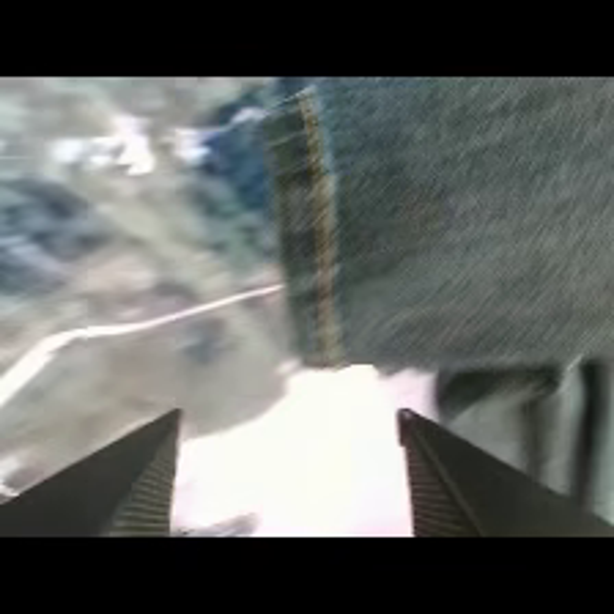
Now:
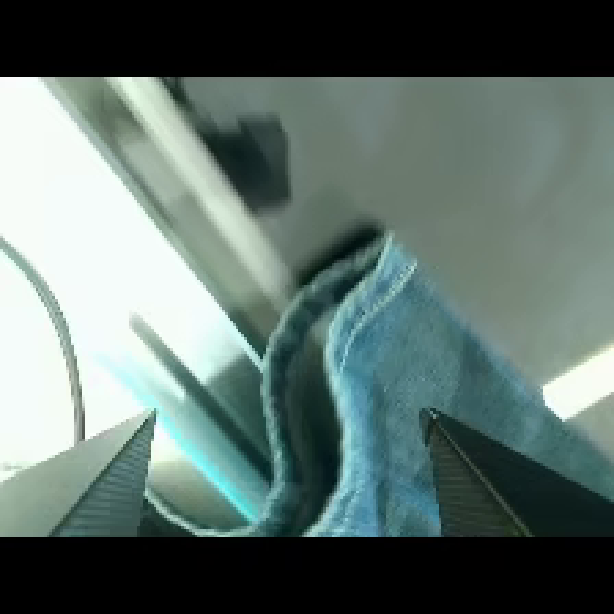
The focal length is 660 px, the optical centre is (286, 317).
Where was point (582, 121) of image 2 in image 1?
out of view
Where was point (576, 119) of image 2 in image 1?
out of view
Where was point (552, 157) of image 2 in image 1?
out of view
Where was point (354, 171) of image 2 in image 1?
out of view
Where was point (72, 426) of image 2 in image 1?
out of view
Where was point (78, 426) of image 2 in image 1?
out of view
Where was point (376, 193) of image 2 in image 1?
out of view
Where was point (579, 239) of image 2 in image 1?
out of view
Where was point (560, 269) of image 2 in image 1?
out of view
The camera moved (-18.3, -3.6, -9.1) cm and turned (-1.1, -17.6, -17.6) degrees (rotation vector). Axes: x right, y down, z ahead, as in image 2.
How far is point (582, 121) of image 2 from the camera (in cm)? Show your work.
Same point in image 1: out of view, so can't triangulate
Estimated depth ≈ 26.0 cm
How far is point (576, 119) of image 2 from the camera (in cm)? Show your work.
Same point in image 1: out of view, so can't triangulate
Estimated depth ≈ 25.9 cm
